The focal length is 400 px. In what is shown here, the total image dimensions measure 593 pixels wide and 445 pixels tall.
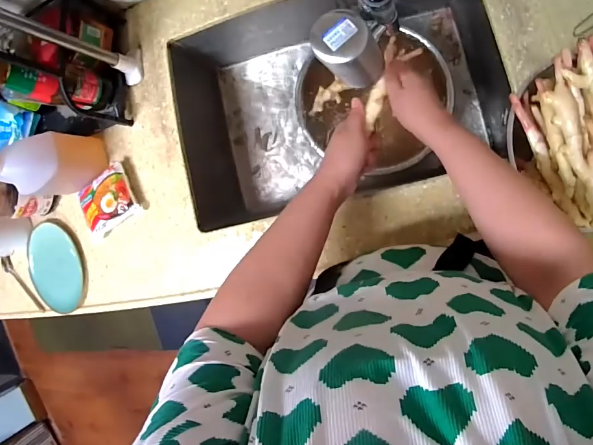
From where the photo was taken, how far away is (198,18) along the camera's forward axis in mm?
637

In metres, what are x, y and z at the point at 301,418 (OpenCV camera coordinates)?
(-0.001, 0.121, 0.228)

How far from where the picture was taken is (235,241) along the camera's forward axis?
26.01 inches

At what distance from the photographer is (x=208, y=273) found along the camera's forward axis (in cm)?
67.7

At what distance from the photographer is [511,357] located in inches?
8.73

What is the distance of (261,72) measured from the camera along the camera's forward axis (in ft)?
3.406

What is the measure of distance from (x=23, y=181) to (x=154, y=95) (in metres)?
0.290

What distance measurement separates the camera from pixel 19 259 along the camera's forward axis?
809mm

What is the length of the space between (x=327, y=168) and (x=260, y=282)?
0.169 metres

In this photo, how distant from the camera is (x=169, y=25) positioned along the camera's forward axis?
653 mm

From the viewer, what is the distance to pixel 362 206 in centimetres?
60.0

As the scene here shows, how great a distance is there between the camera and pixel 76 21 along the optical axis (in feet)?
1.788

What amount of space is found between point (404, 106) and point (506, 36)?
23.9cm

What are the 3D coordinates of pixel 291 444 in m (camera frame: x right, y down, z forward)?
(-0.008, 0.132, 0.213)

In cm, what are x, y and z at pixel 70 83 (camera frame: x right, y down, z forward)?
(-37.2, -20.3, 54.1)
